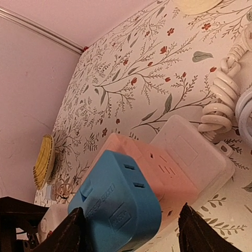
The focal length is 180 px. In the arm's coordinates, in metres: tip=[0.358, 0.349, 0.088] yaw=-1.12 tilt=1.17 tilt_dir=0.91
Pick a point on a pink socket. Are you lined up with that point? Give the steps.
Pink socket: at (157, 169)
Where the gripper would land, going straight down: (133, 216)
Gap right in the image ≈ 0.006 m
Gap up in the image ≈ 0.030 m
Image right, in the arm's axes = (cos(yaw), sin(yaw)) = (cos(-1.12), sin(-1.12)) = (0.436, -0.900)
Image up, in the arm's axes = (-sin(yaw), cos(yaw)) = (0.900, 0.436)
Move = gap right * image right + gap up * image up = 0.006 * (0.436, -0.900) + 0.030 * (0.900, 0.436) = (0.030, 0.008) m
Target = tip + move = (0.358, 0.349) + (0.030, 0.008) = (0.388, 0.357) m
Length of the move = sqrt(0.030^2 + 0.008^2) = 0.031 m
Lined up (within 0.02 m)? 0.031 >= 0.02, so no
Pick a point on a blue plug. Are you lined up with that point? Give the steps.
Blue plug: at (116, 204)
Where the gripper would land, going straight down: (133, 216)
Gap right in the image ≈ 0.010 m, ignoring height (the point only appears left of the landing spot because of the viewpoint)
Gap up in the image ≈ 0.005 m
Image right, in the arm's axes = (cos(yaw), sin(yaw)) = (cos(-1.12), sin(-1.12)) = (0.436, -0.900)
Image up, in the arm's axes = (-sin(yaw), cos(yaw)) = (0.900, 0.436)
Move = gap right * image right + gap up * image up = 0.010 * (0.436, -0.900) + 0.005 * (0.900, 0.436) = (0.009, -0.007) m
Target = tip + move = (0.358, 0.349) + (0.009, -0.007) = (0.367, 0.342) m
Length of the move = sqrt(0.009^2 + (-0.007)^2) = 0.011 m
Lined up (within 0.02 m)? 0.011 < 0.02, so yes
